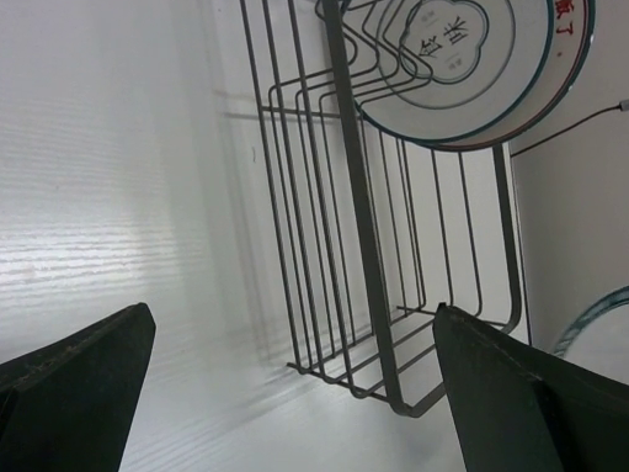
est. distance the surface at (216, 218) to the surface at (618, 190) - 91.2 cm
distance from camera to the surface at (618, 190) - 94.6 cm
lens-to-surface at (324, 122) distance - 42.8 cm
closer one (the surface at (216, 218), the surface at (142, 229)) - the surface at (142, 229)
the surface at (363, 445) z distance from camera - 42.9 cm
